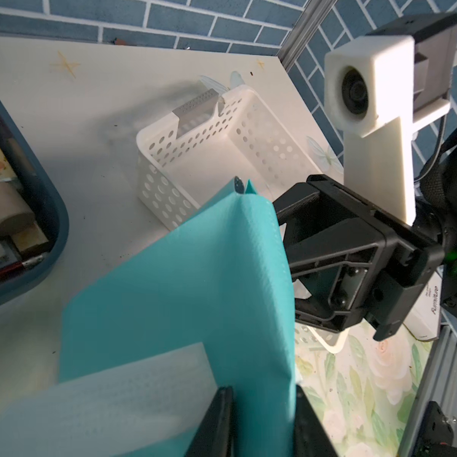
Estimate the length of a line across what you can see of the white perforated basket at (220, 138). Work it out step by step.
Real span ≈ 22.5 cm
Edges: (142, 202), (280, 122)
Span in the image = √((280 - 142)² + (202 - 122)²) = 160 px
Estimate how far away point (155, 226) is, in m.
0.31
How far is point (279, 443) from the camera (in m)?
0.07
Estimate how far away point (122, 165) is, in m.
0.31
